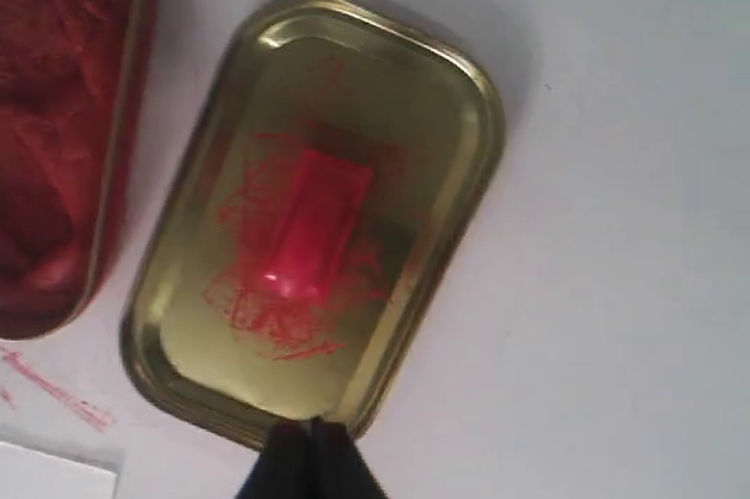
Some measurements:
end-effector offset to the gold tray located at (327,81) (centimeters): 1 to the right / 6 up / 11 forward
